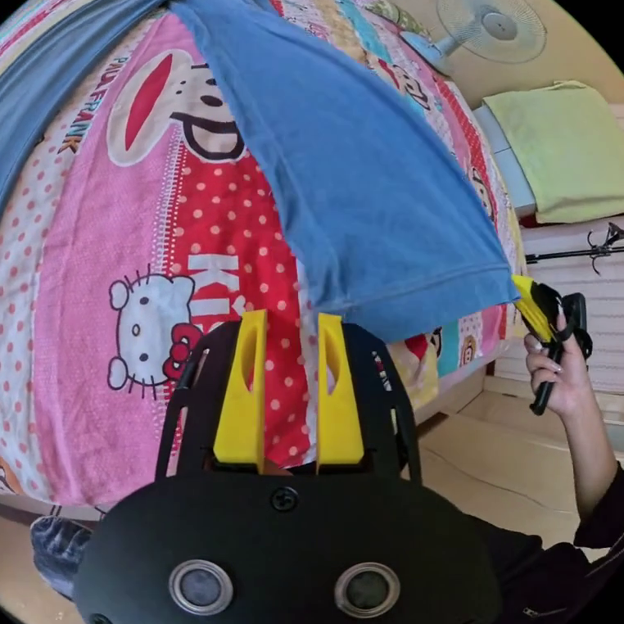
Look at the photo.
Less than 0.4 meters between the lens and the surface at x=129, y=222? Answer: yes
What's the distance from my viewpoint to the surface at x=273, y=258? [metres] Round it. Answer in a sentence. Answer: The camera's distance to the surface at x=273, y=258 comes out to 0.20 meters.
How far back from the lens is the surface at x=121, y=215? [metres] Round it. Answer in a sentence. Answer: The z-distance from the camera to the surface at x=121, y=215 is 0.14 meters.
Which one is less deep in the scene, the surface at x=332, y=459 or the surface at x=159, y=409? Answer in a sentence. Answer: Between the surface at x=332, y=459 and the surface at x=159, y=409, the one closer to the camera is the surface at x=332, y=459.
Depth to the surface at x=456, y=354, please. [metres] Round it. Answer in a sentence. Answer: Looking through the camera, the surface at x=456, y=354 is about 0.38 meters away.
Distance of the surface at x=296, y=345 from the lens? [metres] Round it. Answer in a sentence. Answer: The camera sees the surface at x=296, y=345 at a depth of 0.20 meters.
